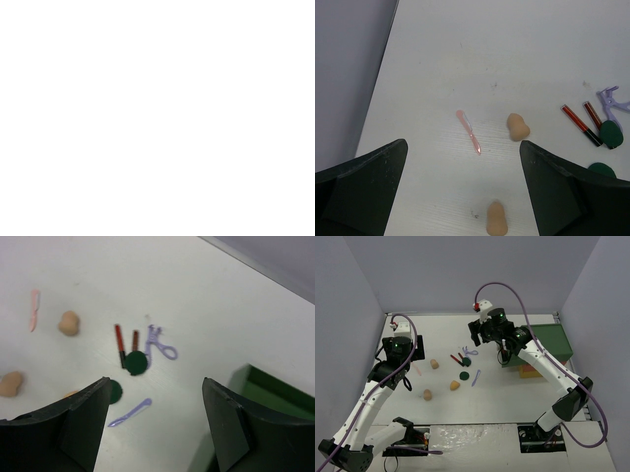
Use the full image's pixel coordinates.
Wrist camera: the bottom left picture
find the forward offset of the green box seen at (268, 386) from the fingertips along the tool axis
0.059m
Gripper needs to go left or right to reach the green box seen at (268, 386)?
right
